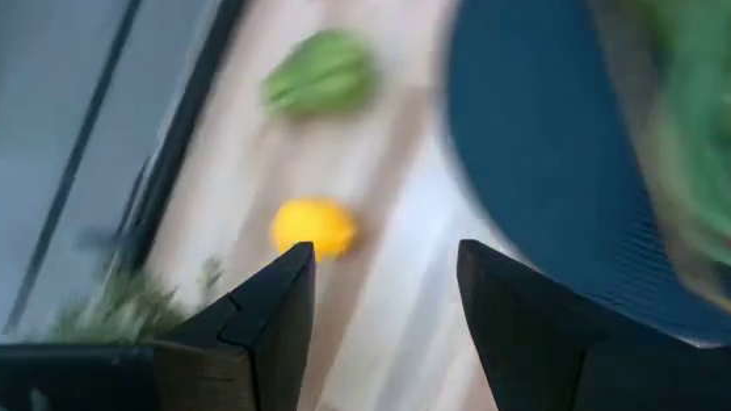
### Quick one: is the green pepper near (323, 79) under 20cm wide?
Yes.

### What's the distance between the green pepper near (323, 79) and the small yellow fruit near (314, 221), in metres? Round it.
I get 0.11m.

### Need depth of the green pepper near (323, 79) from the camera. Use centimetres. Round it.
I'd estimate 33cm.

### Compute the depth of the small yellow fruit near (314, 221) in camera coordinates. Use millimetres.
I'd estimate 327mm.

